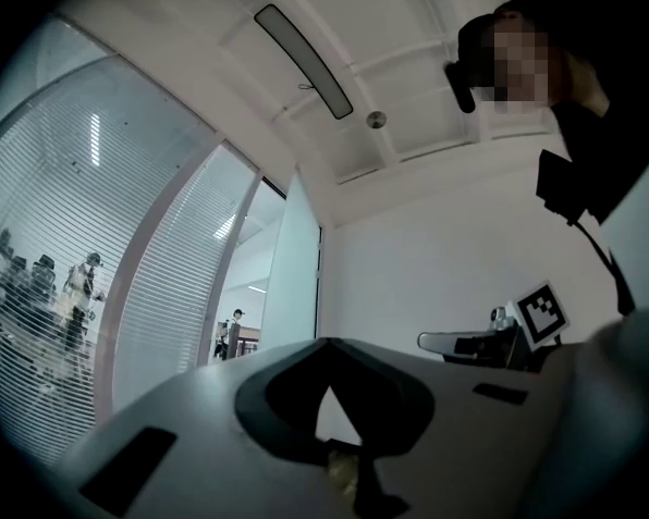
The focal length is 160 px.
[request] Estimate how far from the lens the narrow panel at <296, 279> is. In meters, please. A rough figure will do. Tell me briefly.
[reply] The depth of the narrow panel at <296, 279> is 1.0 meters.
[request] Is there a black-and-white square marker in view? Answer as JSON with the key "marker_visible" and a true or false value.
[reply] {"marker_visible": true}
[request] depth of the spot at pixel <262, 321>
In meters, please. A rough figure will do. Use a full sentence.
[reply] The distance from the camera to the spot at pixel <262, 321> comes out to 0.6 meters.
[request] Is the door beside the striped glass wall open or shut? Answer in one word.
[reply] Open
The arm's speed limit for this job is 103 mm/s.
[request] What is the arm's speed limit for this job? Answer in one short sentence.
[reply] The arm's speed limit is 103 mm/s.
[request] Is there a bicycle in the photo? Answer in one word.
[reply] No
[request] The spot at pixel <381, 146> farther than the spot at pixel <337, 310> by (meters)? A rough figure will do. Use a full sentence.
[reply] Compared with the spot at pixel <337, 310>, the spot at pixel <381, 146> is farther from the lens by 0.3 meters.
